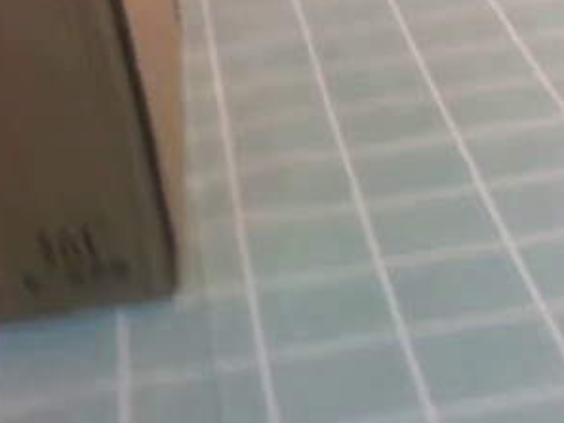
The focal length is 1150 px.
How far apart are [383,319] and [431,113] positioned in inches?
5.68

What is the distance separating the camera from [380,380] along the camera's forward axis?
0.365 m

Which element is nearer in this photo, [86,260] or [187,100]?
[86,260]

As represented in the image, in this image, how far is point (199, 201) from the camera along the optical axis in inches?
18.62

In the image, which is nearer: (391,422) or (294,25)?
(391,422)

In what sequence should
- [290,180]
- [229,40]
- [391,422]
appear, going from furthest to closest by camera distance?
[229,40] → [290,180] → [391,422]

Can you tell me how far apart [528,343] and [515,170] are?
107 mm

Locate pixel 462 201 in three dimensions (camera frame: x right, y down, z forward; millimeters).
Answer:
(69, -4, 446)

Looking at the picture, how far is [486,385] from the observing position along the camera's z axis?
1.170 feet

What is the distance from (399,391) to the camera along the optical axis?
0.360 meters

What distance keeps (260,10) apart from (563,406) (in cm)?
34.0

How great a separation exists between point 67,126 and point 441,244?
142mm

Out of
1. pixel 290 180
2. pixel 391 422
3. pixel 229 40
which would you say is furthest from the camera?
pixel 229 40

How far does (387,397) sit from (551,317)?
65 mm

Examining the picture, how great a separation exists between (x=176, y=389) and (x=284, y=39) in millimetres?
263

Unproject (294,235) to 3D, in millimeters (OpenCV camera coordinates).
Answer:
(5, 9, 443)

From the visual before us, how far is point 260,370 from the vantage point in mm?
378

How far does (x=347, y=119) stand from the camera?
51.4 centimetres

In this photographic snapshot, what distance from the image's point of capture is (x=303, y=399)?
1.193 ft

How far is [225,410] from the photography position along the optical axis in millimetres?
364

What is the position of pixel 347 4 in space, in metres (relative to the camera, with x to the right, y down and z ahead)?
(0.035, -0.108, 0.619)

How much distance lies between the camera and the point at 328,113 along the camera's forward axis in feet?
1.710
